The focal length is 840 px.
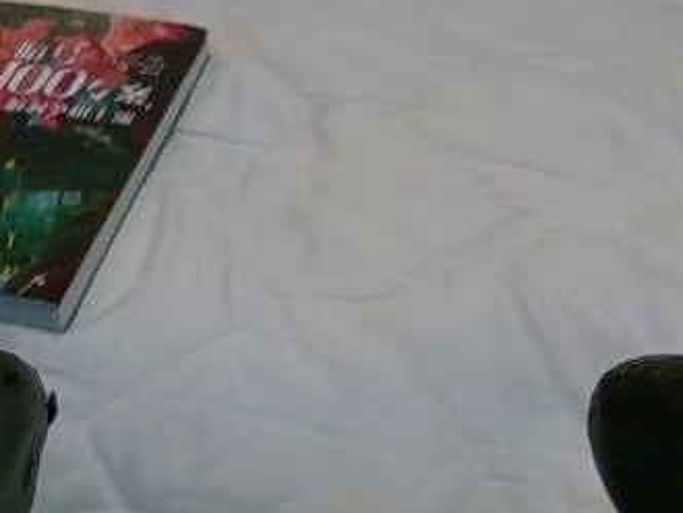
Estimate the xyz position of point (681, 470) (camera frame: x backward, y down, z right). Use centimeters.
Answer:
(-8.6, 2.2, 3.4)

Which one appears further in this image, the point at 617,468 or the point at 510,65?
the point at 510,65

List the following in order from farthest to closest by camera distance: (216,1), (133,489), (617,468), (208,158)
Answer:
(216,1) → (208,158) → (133,489) → (617,468)

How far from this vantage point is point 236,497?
28.7cm

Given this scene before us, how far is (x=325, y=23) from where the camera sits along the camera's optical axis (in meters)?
0.481

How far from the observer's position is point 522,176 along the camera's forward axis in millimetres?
386

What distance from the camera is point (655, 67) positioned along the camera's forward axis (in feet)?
1.527

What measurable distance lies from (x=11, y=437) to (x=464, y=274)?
0.268 meters

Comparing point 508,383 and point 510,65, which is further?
point 510,65

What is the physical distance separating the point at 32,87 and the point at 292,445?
0.222 metres

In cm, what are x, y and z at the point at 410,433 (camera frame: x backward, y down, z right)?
(-29.7, 6.3, 2.4)

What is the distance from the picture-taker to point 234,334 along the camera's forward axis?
1.027 ft

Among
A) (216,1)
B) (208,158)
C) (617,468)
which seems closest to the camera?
(617,468)

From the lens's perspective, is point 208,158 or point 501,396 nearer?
point 501,396

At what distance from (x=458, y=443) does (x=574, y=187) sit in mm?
143

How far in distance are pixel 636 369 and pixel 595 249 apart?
0.868ft

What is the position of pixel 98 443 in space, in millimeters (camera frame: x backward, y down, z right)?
(-291, 67, -87)

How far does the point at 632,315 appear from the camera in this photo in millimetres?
330

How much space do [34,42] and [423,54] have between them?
0.203m

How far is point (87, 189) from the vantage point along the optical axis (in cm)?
34.6

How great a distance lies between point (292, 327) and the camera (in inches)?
12.45

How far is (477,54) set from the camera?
18.28 inches

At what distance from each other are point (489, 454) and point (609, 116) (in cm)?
20.5
